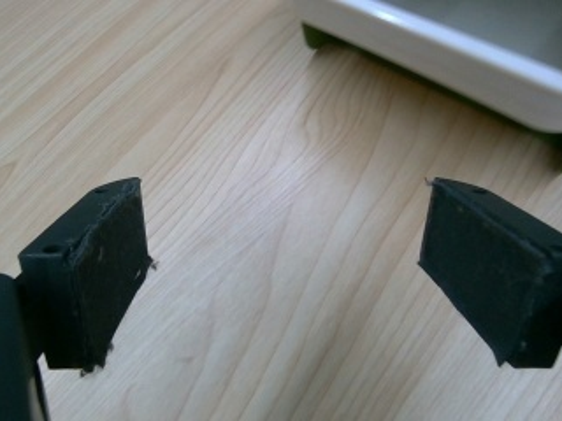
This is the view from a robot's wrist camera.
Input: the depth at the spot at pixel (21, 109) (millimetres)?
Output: Somewhere near 246 millimetres.
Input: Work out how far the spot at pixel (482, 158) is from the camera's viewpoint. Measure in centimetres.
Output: The depth is 18.1 centimetres.
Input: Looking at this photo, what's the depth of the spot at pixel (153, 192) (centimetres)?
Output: Looks like 20.1 centimetres.
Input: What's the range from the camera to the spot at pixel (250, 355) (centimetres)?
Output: 15.8 centimetres, roughly.
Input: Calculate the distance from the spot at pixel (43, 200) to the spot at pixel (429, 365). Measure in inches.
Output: It comes to 8.4 inches.
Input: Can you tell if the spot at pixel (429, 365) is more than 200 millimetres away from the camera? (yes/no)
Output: no
